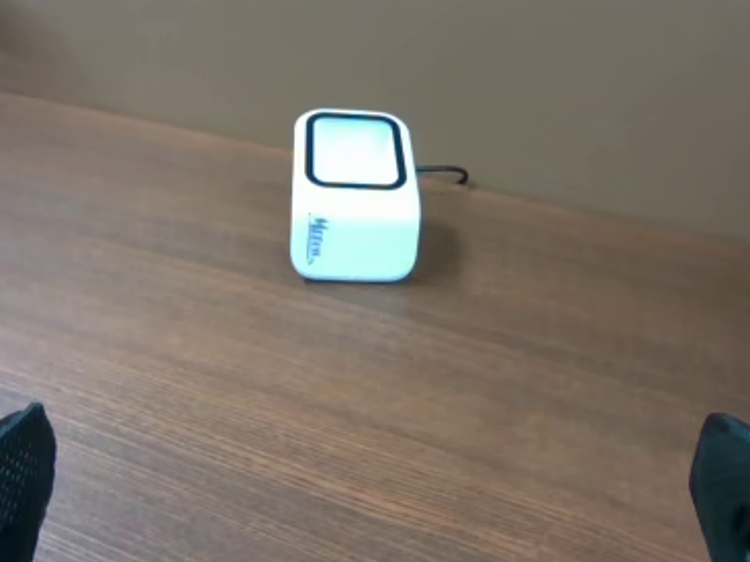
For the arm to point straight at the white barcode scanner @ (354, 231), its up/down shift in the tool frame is 0.136 metres down.
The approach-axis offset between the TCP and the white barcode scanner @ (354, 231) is 0.334 metres.
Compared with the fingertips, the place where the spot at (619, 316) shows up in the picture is higher.
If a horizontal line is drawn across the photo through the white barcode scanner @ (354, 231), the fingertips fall below it.
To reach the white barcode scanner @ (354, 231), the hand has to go left.
